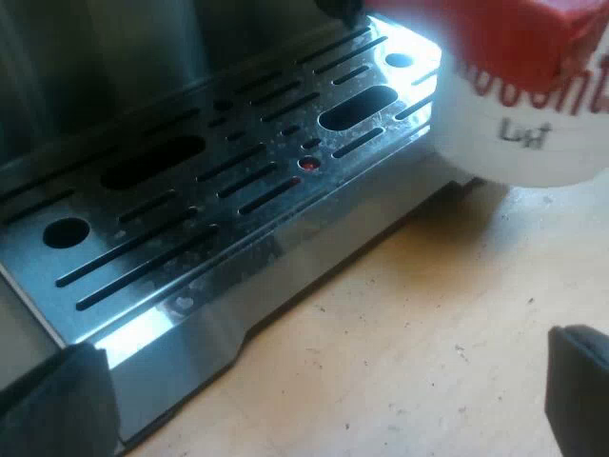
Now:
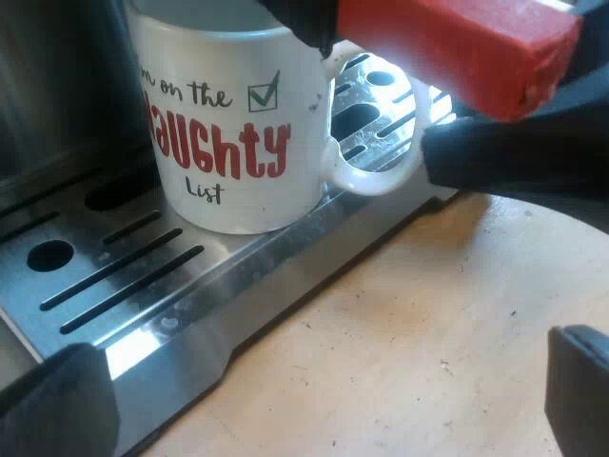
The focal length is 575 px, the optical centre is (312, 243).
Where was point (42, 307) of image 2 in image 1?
[57, 284]
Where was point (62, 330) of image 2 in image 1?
[77, 307]
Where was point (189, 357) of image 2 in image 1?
[204, 337]
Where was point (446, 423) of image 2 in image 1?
[461, 408]
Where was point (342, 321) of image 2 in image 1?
[356, 305]
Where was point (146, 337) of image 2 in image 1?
[160, 316]
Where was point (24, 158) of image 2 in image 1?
[40, 136]
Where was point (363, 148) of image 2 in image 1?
[380, 130]
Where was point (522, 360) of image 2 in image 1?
[539, 347]
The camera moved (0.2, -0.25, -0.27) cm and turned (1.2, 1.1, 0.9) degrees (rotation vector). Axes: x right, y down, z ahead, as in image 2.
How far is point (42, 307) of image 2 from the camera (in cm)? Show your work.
Same point in image 1: (57, 284)
Lens distortion: small
Without the rotation = (57, 284) rotated by (-1.2, -1.1, -0.9) degrees = (44, 301)
Disparity in y = 301 - 307 = -6 px, too small to triangulate
Depth: about 22.9 cm
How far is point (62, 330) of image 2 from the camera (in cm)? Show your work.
Same point in image 1: (77, 307)
Lens distortion: small
Without the rotation = (77, 307) rotated by (-1.2, -1.1, -0.9) degrees = (65, 324)
Disparity in y = 324 - 330 = -6 px, too small to triangulate
Depth: about 22.2 cm
